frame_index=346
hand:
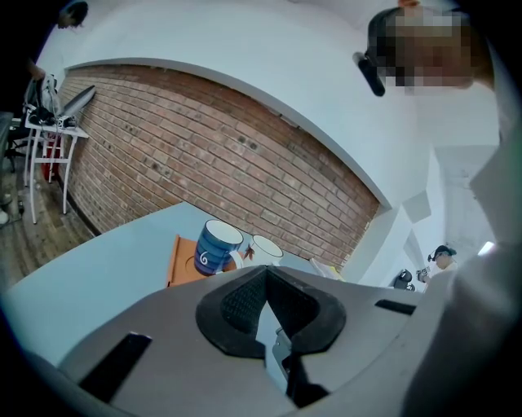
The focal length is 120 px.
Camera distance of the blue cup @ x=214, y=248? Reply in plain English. I'd say 0.180 m.
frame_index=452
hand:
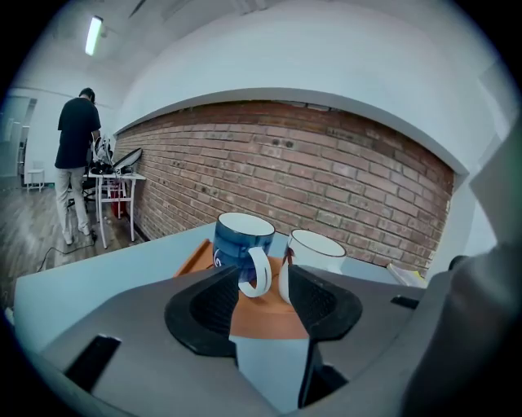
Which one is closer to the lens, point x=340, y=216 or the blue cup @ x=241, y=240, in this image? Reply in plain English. The closer one is the blue cup @ x=241, y=240.
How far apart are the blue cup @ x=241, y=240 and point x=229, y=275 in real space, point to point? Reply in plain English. roughly 0.043 m
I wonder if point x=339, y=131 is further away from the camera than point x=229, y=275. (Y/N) Y
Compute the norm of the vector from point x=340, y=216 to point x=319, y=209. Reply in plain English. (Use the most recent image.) That's roughly 0.101 m.
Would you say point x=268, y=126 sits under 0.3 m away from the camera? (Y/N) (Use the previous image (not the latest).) N
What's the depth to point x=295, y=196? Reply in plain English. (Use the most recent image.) 0.562 m.
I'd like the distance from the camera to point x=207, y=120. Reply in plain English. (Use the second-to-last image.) Around 0.540 m.
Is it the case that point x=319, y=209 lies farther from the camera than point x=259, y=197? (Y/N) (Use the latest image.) N
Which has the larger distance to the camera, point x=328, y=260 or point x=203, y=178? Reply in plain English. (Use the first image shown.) Probably point x=328, y=260.
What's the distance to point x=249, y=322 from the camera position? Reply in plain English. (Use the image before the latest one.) It's 0.075 m away.
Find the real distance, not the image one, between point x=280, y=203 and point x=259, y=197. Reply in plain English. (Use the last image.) Best guess: 0.116 m.
